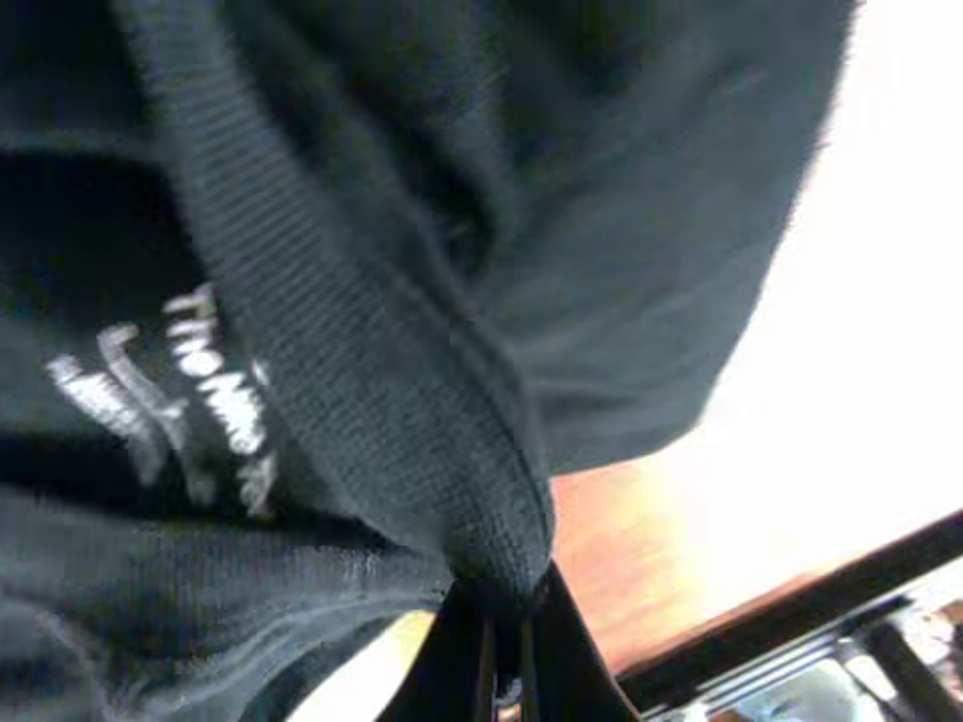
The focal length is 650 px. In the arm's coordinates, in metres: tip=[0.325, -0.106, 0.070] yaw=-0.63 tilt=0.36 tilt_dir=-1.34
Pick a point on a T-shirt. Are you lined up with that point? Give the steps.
T-shirt: at (319, 253)
Where the gripper would land: (418, 286)
Offset right in the image ~ -0.019 m
Offset up in the image ~ 0.029 m
Image right, in the arm's axes = (cos(yaw), sin(yaw)) = (cos(-0.63), sin(-0.63)) = (0.808, -0.589)
Image up, in the arm's axes = (-sin(yaw), cos(yaw)) = (0.589, 0.808)
Move = offset right * image right + offset up * image up = -0.019 * (0.808, -0.589) + 0.029 * (0.589, 0.808) = (0.002, 0.035) m
New position = tip + move = (0.325, -0.106) + (0.002, 0.035) = (0.327, -0.071) m
Distance to move = sqrt(0.002**2 + 0.035**2) = 0.035 m
Lined up (within 0.02 m)? 0.035 >= 0.02, so no
